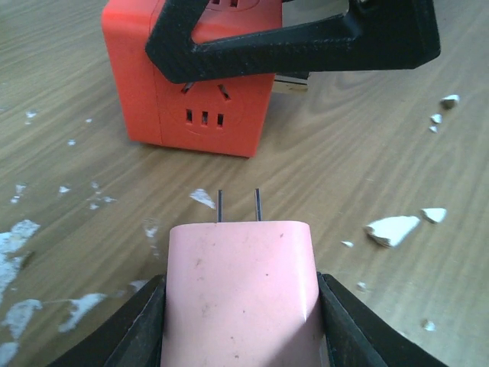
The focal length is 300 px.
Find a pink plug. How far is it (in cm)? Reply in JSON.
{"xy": [241, 307], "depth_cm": 7.5}
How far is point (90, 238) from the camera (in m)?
0.119
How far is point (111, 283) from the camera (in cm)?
11.1
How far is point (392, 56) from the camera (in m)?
0.074
